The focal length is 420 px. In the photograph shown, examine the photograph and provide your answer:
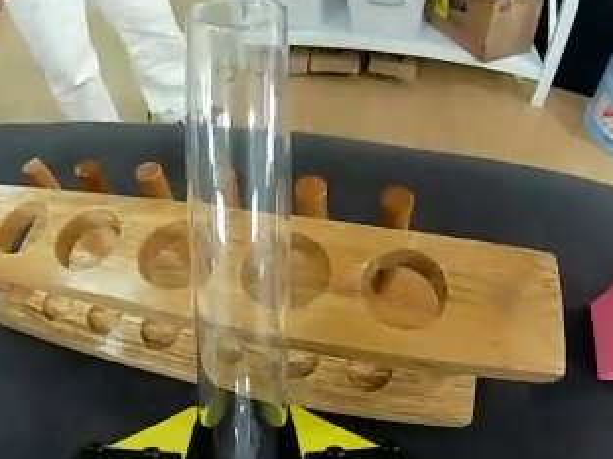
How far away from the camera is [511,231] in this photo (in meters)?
0.206

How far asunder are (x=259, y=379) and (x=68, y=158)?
0.778 feet

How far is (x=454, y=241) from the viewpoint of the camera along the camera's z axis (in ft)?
0.341

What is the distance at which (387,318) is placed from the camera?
0.097 metres

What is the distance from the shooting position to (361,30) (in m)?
1.325

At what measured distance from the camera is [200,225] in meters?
0.086

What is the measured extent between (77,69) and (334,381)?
3.549 feet

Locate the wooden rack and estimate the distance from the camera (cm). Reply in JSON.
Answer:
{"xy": [479, 320], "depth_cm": 9.2}

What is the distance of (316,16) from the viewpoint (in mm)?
1327

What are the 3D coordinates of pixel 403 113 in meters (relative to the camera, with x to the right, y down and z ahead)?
(0.330, -0.393, 1.347)

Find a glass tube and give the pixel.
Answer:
[241,158]

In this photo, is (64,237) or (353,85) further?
(353,85)

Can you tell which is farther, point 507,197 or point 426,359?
point 507,197

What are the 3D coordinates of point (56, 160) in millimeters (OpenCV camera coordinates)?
(-171, -51, 249)

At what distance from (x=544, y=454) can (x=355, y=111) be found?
1315mm

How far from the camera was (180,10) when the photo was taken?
1.892 metres

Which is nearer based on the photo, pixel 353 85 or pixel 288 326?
pixel 288 326

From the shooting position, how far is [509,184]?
0.223 meters

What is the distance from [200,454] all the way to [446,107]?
145.9 cm
